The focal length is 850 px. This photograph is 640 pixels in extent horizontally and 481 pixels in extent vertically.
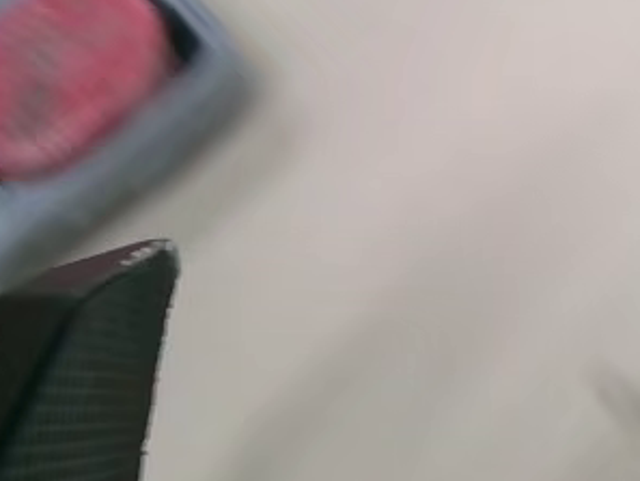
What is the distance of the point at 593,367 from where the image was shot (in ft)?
0.521

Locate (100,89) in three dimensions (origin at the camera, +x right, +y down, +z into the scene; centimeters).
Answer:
(-5.4, -3.7, 21.0)

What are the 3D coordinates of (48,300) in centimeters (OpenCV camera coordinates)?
(-2.4, 0.5, 7.6)

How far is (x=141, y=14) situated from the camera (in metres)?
0.216

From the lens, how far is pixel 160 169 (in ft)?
0.696

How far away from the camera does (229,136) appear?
8.39 inches

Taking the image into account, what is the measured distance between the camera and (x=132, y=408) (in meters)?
0.088

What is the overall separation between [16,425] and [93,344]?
0.048 ft

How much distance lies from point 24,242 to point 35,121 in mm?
31

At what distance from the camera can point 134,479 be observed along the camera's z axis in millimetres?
89

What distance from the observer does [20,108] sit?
213 mm

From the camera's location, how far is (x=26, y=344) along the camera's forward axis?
7.1cm

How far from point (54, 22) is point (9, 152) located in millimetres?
39

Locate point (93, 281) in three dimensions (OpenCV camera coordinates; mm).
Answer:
(-21, 4, 81)

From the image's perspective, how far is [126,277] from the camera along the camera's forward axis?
0.284ft
